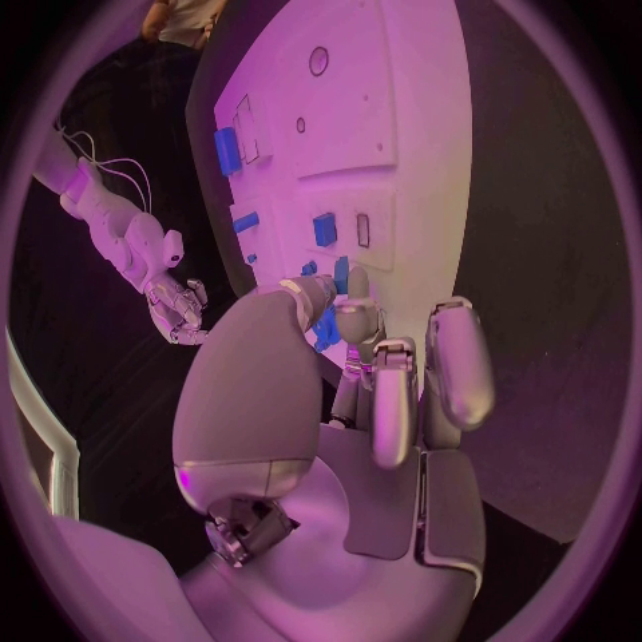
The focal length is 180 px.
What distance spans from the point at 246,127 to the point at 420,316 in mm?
257

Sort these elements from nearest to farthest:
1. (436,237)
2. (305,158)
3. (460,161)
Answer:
(460,161), (436,237), (305,158)

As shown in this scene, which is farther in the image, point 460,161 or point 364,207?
point 364,207

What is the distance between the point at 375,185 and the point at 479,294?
0.332 ft

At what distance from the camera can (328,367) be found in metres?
0.33

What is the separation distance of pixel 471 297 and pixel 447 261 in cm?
2.9

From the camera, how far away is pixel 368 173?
0.397 ft

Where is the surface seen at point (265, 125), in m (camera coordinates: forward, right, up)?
(0.158, -0.067, 0.181)

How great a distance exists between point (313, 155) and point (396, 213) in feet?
0.28

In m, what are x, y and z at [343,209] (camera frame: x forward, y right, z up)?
(0.147, 0.017, 0.078)

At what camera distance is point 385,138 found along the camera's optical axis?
94 millimetres

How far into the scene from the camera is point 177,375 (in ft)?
2.62

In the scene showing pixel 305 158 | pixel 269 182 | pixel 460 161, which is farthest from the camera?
pixel 269 182

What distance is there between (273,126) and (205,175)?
13.91 inches

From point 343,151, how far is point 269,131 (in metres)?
0.11

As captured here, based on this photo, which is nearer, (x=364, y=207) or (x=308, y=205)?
(x=364, y=207)

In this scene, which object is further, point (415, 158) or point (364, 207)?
point (364, 207)

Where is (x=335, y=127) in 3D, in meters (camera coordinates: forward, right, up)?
(0.112, 0.009, 0.121)

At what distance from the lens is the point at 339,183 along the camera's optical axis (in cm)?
14.3

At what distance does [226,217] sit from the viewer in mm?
380

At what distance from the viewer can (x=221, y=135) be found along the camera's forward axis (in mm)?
187

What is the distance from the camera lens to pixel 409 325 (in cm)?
16.3

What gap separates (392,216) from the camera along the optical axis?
0.12 m
